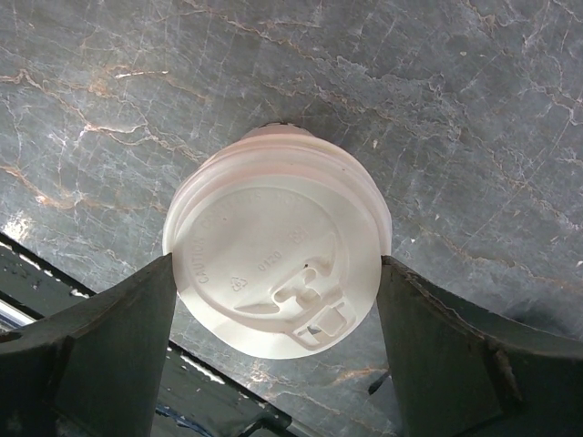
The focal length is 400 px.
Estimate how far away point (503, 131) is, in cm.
26.0
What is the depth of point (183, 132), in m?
0.259
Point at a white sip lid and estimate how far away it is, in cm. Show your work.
Location: (278, 232)
Edges: (191, 311), (370, 178)
Size in pixels = sqrt((370 - 191)^2 + (311 - 178)^2) = 223 px
Real size: about 8.6 cm
Depth = focal length * real size / size in pixels = 400 * 8.6 / 223 = 15.4 cm
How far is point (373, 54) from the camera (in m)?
0.241
